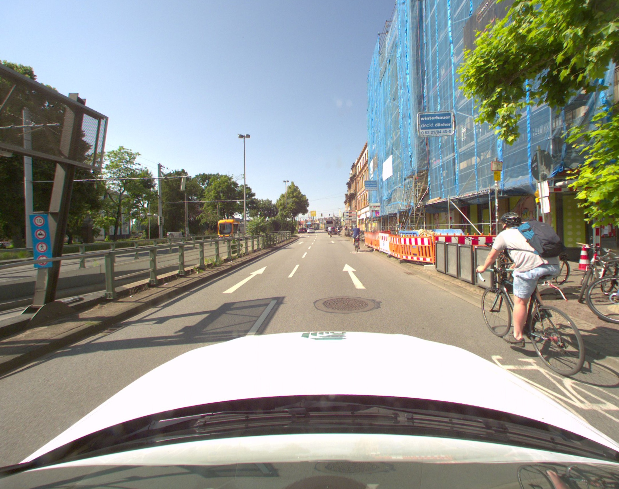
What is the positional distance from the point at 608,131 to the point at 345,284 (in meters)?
5.80

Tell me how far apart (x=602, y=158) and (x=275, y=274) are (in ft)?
27.4

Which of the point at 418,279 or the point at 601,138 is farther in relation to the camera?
the point at 418,279

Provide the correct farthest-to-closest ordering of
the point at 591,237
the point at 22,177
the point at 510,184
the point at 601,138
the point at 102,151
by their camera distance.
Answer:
the point at 22,177, the point at 510,184, the point at 591,237, the point at 102,151, the point at 601,138

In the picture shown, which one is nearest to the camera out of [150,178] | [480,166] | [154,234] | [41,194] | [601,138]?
[601,138]

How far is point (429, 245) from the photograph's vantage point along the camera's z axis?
35.2ft

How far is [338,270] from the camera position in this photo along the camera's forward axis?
33.8 feet

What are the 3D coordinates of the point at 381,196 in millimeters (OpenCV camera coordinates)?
(7537, -4895, 28007)

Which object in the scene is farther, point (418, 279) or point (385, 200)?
point (385, 200)

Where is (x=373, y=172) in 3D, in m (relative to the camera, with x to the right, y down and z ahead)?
(7.80, -8.62, 32.67)

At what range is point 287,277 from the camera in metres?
9.02

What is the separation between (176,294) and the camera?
7398 millimetres

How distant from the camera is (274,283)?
7.99m

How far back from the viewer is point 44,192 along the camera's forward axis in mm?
23533

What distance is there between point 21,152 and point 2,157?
9.3 inches

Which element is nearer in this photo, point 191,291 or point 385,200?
point 191,291

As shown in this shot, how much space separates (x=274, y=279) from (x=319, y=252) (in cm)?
944

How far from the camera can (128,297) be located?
6.46m

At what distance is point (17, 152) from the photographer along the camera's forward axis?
178 inches

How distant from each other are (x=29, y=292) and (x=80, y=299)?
16.6 feet

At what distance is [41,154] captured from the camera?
466cm

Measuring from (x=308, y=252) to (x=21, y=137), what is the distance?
14378 millimetres

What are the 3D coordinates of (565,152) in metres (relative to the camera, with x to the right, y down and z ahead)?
(6.79, -2.39, 6.89)
